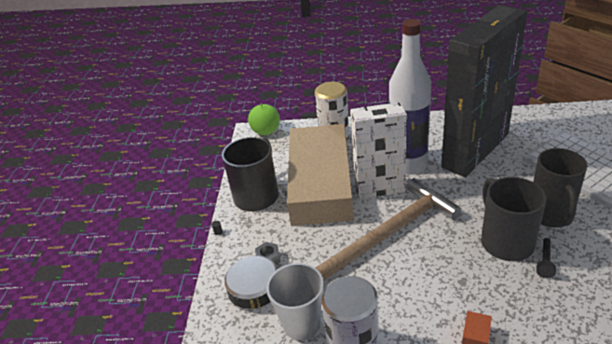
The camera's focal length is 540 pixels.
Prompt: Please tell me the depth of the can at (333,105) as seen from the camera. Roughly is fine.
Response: approx. 1.09 metres

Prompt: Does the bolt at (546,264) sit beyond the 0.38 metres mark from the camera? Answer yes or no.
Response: yes

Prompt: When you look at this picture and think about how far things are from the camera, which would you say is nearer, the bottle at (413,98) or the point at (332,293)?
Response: the point at (332,293)

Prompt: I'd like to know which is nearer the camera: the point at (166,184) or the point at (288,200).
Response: the point at (288,200)

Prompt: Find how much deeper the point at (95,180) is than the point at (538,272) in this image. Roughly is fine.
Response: approx. 1.47 metres

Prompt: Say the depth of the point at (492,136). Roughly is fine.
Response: approx. 1.05 metres

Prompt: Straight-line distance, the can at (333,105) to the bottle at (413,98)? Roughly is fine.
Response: approx. 0.20 metres

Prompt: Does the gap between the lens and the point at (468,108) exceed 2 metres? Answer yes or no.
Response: no

